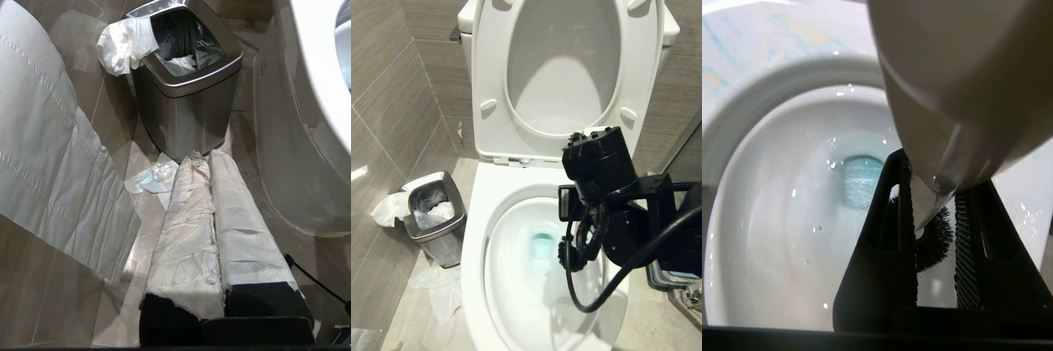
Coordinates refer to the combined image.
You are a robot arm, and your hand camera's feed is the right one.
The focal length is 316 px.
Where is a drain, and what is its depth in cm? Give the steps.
Pixel: (861, 177)
Edges: (848, 206), (865, 155)
Span in the image = √((865 - 848)² + (206 - 155)²) = 54 px
True span ≈ 7.9 cm
Distance from the camera = focal length × true span / span in the image = 316 × 7.9 / 54 = 46.2 cm
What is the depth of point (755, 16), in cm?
28.0
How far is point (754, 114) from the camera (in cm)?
31.9
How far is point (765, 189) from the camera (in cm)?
38.0
